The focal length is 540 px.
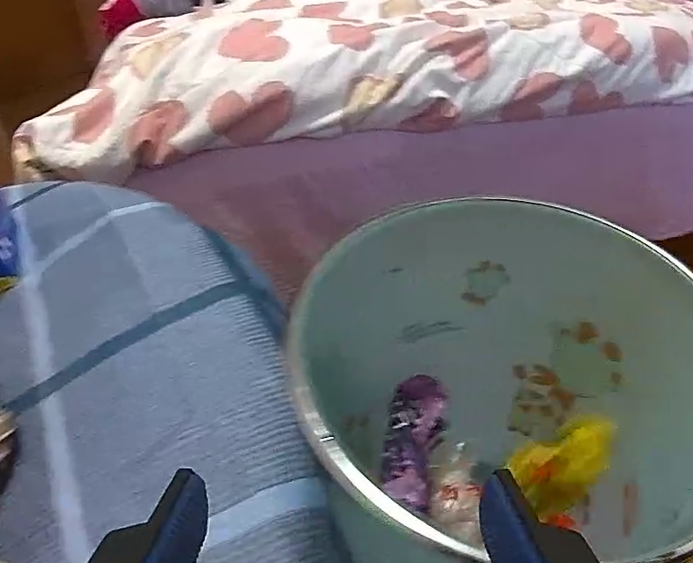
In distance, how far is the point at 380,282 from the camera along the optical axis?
29.9 cm

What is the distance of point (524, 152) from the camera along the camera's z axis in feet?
2.68

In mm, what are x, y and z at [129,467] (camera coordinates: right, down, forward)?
(-77, 64, 172)

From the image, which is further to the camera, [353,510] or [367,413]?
[367,413]

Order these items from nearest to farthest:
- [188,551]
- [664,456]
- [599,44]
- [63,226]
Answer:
[188,551] → [664,456] → [63,226] → [599,44]

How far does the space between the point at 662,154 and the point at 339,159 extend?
2.067ft

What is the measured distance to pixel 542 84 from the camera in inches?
29.49

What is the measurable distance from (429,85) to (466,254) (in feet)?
1.58

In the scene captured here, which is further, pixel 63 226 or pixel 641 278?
pixel 63 226

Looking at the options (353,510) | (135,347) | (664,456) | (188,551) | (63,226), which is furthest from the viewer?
(63,226)

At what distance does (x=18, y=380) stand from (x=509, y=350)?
29.5cm

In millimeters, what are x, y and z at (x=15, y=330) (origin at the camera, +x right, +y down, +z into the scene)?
(-172, 21, 244)

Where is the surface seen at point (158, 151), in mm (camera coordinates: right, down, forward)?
(-250, -179, 685)

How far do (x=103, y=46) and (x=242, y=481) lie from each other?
3.40 m

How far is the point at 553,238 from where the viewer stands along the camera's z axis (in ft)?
1.00

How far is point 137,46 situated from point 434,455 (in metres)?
1.11

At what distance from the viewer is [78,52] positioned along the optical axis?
3.19 metres

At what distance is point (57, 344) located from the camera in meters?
0.23

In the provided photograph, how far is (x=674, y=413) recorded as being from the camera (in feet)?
0.82

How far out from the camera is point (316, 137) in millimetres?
733

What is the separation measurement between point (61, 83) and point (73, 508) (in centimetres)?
395.9

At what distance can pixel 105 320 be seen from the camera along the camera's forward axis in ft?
0.77

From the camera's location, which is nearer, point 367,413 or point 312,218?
point 367,413
